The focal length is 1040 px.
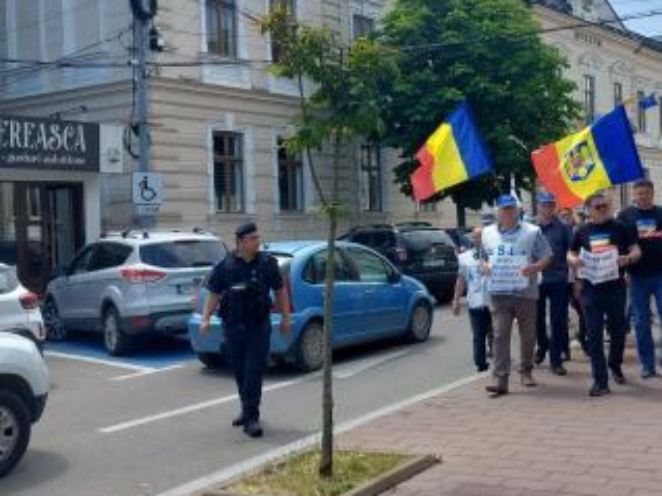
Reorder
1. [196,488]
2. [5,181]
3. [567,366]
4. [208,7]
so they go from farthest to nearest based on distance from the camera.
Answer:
[208,7] > [5,181] > [567,366] > [196,488]

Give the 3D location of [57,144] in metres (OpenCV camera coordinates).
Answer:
(-5.10, -1.95, 20.03)

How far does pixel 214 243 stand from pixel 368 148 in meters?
15.7

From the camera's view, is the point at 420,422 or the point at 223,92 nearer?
the point at 420,422

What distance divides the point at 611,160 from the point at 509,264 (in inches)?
128

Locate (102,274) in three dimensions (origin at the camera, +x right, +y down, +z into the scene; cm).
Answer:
(-311, 36, 1472)

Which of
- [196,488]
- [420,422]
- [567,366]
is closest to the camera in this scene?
[196,488]

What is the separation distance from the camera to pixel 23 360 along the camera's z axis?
7.68 metres

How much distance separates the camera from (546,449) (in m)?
7.06

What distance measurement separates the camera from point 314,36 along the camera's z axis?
6.47 metres

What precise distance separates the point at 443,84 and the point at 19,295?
1577cm

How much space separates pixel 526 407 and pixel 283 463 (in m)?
2.55

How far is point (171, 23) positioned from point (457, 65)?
7.09 metres

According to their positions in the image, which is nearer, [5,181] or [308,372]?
[308,372]

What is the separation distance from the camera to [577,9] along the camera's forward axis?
40.2 metres

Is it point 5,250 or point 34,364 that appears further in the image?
point 5,250

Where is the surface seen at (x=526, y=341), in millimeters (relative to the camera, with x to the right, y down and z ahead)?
(1773, 851, 9405)

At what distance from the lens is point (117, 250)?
1461 cm

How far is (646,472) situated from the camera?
6263 millimetres

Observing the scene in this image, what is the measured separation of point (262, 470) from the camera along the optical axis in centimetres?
682

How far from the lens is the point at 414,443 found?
24.9 feet

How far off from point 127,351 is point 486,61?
15089mm

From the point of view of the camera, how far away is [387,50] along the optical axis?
6731 millimetres
